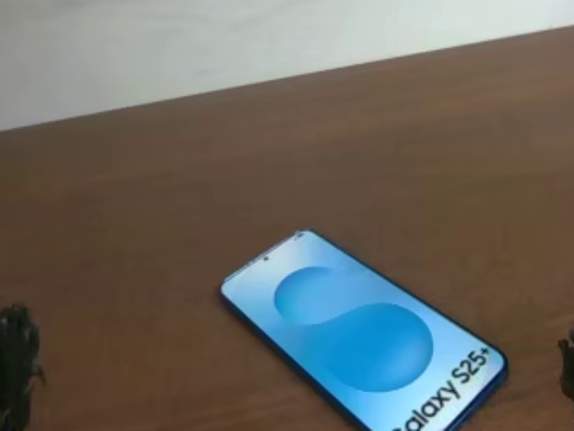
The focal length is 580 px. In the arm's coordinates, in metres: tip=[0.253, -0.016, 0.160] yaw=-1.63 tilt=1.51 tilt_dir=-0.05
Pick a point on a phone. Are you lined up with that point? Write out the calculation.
Phone: pixel (405, 373)
Spot straight below the gripper: below the image
Offset right in the image ≈ 0.020 m
Offset up in the image ≈ 0.123 m
Image right, in the arm's axes = (cos(yaw), sin(yaw)) = (cos(-1.63), sin(-1.63)) = (-0.059, -0.998)
Image up, in the arm's axes = (-sin(yaw), cos(yaw)) = (0.998, -0.059)
Move = offset right × image right + offset up × image up = 0.020 × (-0.059, -0.998) + 0.123 × (0.998, -0.059) = (0.122, -0.027) m
Goal = tip + move = (0.253, -0.016) + (0.122, -0.027) = (0.375, -0.043) m
Distance to move = √(0.122² + (-0.027)²) = 0.125 m
Lined up (within 0.02 m)? 0.125 ≥ 0.02, so no
